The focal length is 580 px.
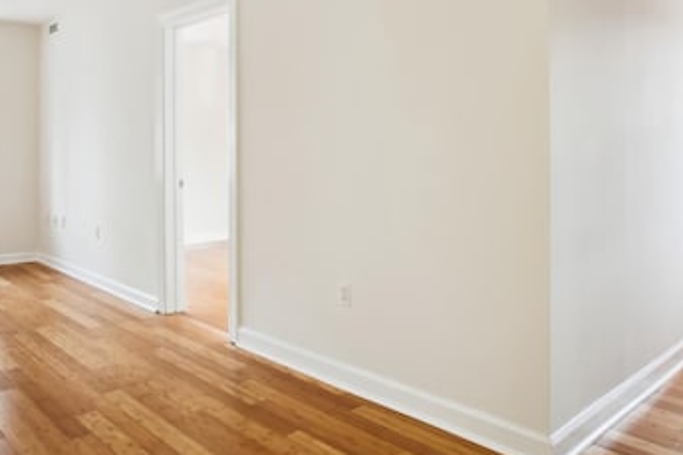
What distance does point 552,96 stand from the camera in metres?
2.35

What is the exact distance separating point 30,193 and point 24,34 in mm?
1816

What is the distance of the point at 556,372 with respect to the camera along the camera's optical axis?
2527mm

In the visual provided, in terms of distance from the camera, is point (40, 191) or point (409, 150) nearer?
point (409, 150)

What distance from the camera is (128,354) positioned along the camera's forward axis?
3.55 m

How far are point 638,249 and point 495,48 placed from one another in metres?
1.39

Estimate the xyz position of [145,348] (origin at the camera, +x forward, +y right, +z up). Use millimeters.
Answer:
(3666, -1251, -755)

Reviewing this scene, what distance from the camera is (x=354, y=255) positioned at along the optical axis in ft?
10.1

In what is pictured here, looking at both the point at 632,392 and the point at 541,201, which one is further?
the point at 632,392

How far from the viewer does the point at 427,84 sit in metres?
2.66

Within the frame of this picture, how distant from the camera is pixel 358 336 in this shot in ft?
10.2

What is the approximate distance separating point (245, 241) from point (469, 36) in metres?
1.90

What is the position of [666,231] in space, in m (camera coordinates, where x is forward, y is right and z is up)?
(3.47, 1.77, 0.01)

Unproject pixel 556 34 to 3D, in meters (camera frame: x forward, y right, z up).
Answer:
(2.36, 0.86, 0.78)

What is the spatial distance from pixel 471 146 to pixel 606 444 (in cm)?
139

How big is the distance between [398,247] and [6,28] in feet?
17.8

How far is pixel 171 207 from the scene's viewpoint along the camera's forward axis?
4353mm

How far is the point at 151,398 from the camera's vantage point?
9.77ft

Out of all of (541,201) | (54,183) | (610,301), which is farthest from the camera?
(54,183)

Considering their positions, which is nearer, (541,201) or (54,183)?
(541,201)

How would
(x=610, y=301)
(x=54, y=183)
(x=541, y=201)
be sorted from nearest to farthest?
1. (x=541, y=201)
2. (x=610, y=301)
3. (x=54, y=183)

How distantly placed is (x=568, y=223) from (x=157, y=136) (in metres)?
3.01

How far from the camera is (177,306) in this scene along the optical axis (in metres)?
4.50
